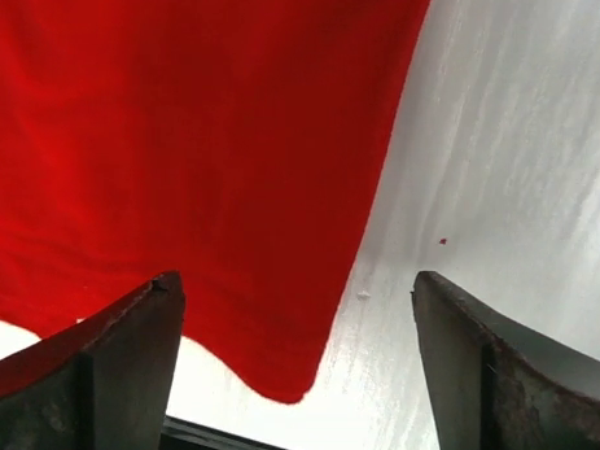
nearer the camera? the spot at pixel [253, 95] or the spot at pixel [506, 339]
the spot at pixel [506, 339]
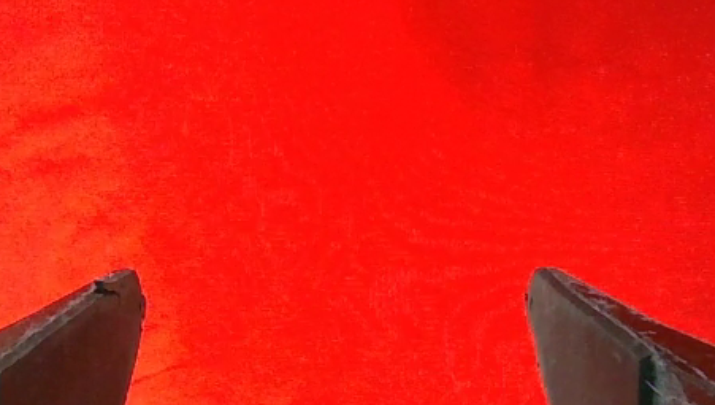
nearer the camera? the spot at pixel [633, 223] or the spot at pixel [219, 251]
the spot at pixel [633, 223]
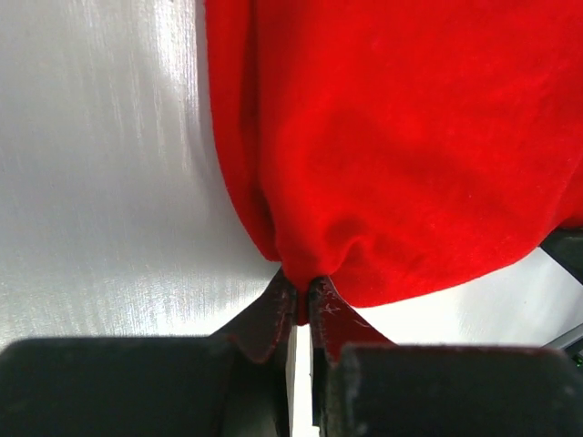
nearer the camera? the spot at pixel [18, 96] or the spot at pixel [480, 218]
the spot at pixel [18, 96]
